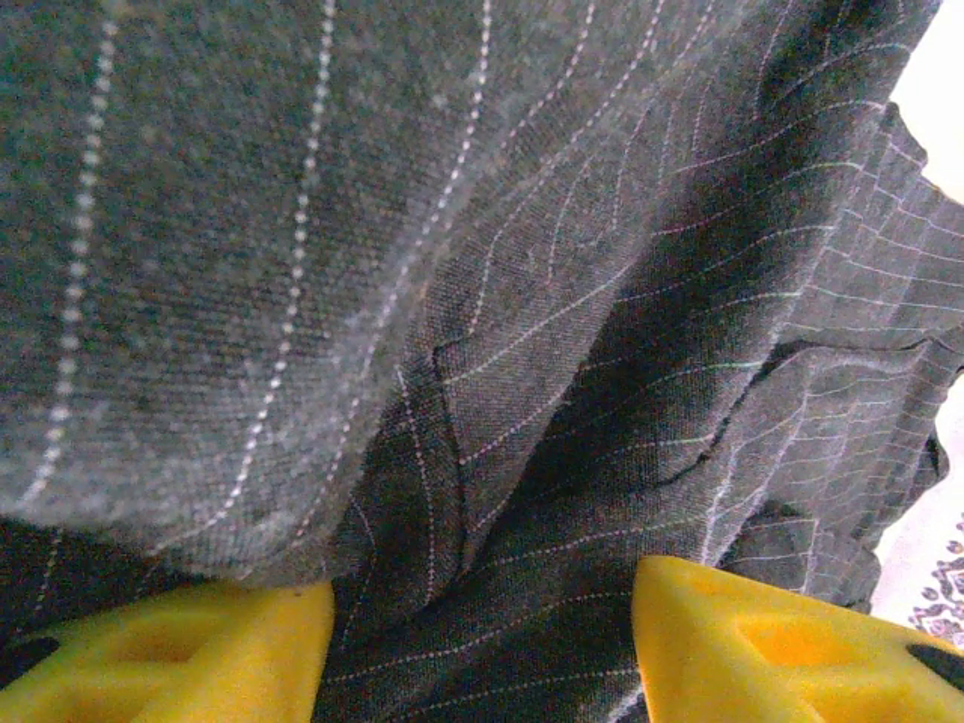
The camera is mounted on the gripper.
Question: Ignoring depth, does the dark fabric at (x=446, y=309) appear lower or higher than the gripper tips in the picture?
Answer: Higher.

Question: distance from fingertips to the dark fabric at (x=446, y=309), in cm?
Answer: 4.4 cm.

